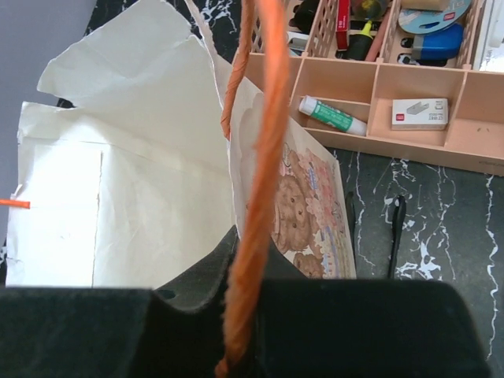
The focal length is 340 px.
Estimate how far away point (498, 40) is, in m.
0.353
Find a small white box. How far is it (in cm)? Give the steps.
Pixel: (420, 113)
Endpoints: (419, 99), (420, 129)
Apparent size = sqrt((420 - 419)^2 + (129 - 99)^2) = 30 px
Physical size ≈ 3.3 cm
Depth = focal length * physical size / apparent size = 340 * 3.3 / 30 = 37.4 cm
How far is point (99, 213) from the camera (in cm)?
22.3
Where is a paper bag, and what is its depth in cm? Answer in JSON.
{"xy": [130, 189], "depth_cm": 23.9}
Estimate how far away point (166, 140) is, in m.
0.250
